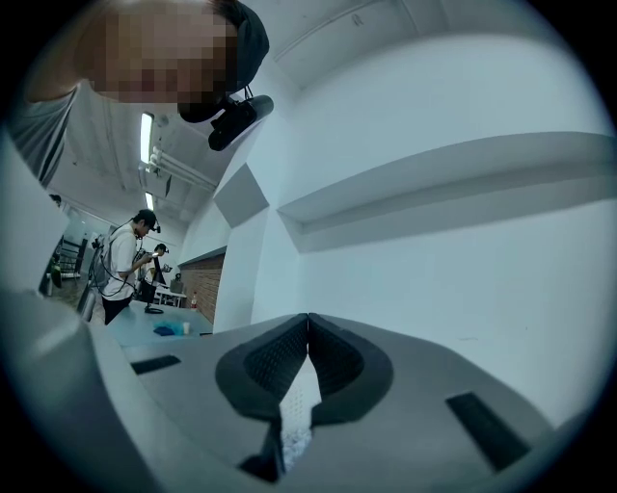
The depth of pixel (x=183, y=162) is 192 cm.
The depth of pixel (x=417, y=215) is 37 cm.
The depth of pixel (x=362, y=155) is 37 cm.
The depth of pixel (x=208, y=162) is 202 cm.
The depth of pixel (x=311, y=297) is 53 cm.
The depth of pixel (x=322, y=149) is 50 cm.
